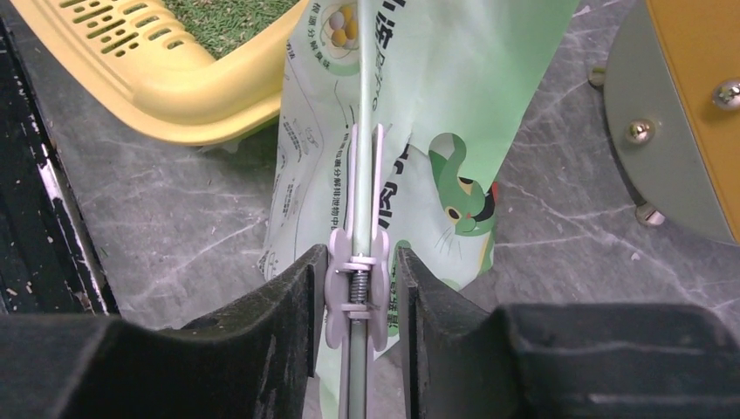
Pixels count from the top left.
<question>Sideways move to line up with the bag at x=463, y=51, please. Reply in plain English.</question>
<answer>My estimate is 5.0 centimeters to the right.</answer>
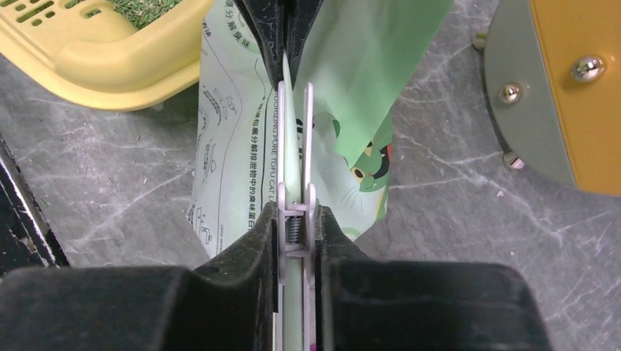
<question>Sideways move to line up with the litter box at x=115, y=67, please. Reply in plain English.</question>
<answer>My estimate is 13.1 centimeters to the left.</answer>
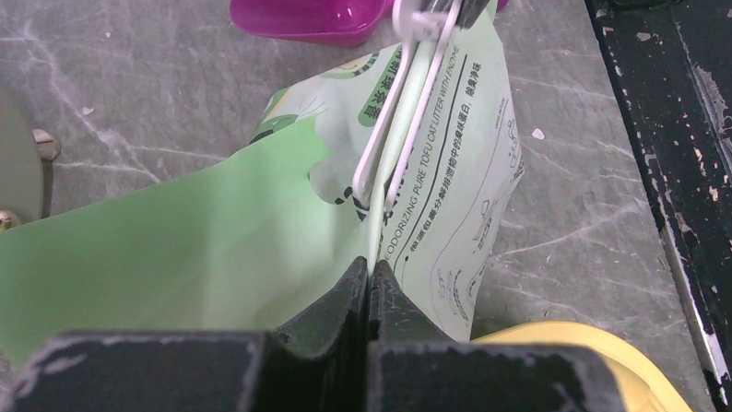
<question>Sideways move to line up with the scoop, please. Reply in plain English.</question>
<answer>My estimate is 4.2 centimeters to the left.</answer>
